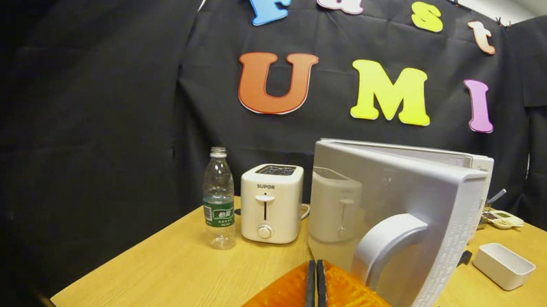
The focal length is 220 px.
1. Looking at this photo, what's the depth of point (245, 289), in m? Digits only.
0.260
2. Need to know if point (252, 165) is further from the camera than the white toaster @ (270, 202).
Yes
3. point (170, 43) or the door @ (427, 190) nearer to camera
door @ (427, 190)
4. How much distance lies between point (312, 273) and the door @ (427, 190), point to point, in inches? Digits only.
3.5
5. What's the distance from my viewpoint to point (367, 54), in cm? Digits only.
75.3
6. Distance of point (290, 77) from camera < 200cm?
Yes
